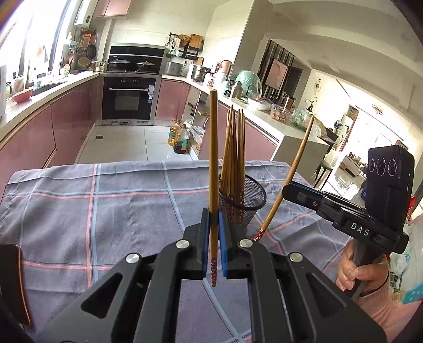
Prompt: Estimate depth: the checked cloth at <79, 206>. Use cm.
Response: 22.3

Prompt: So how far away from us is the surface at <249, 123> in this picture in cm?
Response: 93.0

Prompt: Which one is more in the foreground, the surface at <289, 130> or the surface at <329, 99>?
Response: surface at <289, 130>

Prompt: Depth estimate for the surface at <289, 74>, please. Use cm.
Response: 332.5

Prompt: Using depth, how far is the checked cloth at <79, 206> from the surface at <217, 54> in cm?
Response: 236.0

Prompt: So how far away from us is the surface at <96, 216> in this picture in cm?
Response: 22.5

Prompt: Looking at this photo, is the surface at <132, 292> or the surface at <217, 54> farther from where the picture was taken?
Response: surface at <217, 54>

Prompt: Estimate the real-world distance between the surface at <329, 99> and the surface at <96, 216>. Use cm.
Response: 630.0

